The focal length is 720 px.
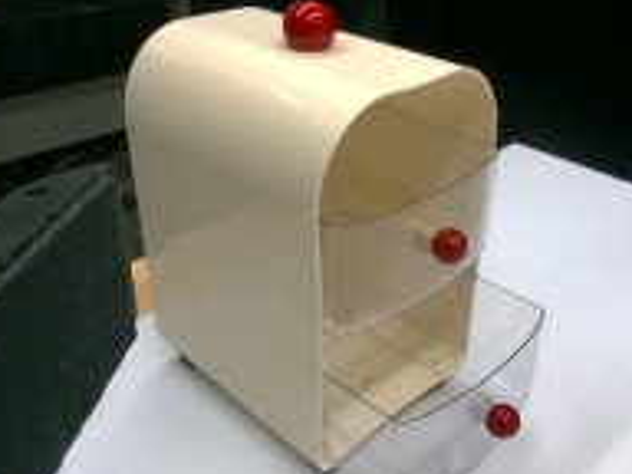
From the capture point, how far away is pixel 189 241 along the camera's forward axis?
1.295 ft

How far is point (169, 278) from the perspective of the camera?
431 mm

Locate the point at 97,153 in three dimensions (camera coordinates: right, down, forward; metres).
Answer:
(-0.684, -0.266, 2.338)

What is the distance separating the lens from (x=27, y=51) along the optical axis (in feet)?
6.749

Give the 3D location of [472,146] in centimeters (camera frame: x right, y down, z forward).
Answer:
(8.4, -4.8, 37.4)

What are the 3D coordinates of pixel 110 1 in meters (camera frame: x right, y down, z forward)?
(-0.358, -0.414, 1.293)

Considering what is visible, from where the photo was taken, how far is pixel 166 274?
17.04 inches

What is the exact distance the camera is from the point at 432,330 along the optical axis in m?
0.434

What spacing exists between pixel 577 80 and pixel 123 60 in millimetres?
1483

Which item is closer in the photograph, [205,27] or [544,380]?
[205,27]

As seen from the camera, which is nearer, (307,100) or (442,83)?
(307,100)

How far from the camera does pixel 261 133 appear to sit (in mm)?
319

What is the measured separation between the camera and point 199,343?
434 millimetres

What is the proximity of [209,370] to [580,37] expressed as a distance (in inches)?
40.41

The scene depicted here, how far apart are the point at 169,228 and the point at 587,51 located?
1.017 metres

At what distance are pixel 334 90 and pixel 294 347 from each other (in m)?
0.125

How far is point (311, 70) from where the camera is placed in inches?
12.79

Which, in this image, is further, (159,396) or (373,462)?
(159,396)

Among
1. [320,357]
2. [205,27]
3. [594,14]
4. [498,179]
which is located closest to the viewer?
[320,357]

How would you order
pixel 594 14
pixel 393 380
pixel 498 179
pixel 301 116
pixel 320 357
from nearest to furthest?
1. pixel 301 116
2. pixel 320 357
3. pixel 393 380
4. pixel 498 179
5. pixel 594 14

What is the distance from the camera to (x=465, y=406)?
0.330m

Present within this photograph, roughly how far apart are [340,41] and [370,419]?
18.6 centimetres

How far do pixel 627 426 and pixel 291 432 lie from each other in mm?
201
